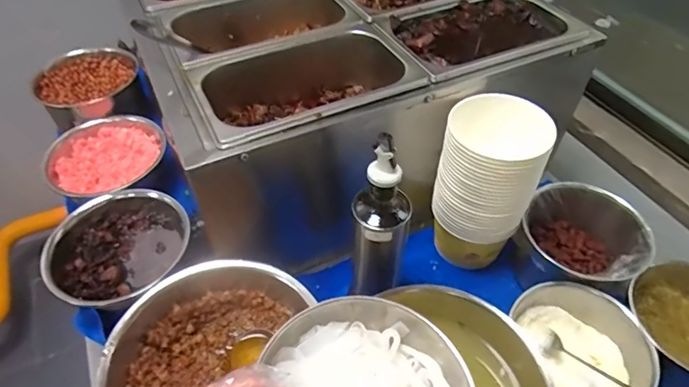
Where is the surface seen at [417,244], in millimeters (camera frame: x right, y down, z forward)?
(110, 76, 702)

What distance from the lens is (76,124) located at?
74.1 centimetres

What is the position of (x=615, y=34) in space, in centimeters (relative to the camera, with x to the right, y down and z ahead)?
(60.9, -35.8, 105.1)

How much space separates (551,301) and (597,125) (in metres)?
0.423

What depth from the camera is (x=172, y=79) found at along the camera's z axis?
0.579 metres

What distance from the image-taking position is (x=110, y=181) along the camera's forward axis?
2.316ft

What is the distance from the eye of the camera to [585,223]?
2.111 feet

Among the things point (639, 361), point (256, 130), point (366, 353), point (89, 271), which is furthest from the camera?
point (89, 271)

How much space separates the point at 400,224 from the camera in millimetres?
487

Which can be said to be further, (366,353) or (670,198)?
(670,198)

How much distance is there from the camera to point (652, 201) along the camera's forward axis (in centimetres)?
76.7

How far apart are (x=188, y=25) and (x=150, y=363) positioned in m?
0.451

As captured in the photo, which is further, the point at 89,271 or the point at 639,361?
the point at 89,271

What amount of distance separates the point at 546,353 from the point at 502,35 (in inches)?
16.73

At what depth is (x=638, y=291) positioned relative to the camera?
0.610 metres

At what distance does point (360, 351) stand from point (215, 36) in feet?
1.751

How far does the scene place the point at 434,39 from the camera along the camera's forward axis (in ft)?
2.057

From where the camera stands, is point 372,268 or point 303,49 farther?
point 303,49

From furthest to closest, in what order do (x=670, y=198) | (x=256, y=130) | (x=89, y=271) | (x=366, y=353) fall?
(x=670, y=198), (x=89, y=271), (x=256, y=130), (x=366, y=353)

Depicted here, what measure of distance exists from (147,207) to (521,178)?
20.83 inches

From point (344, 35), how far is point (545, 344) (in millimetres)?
452

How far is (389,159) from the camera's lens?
44.6cm

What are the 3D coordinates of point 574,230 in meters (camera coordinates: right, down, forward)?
(0.329, 0.053, 0.668)
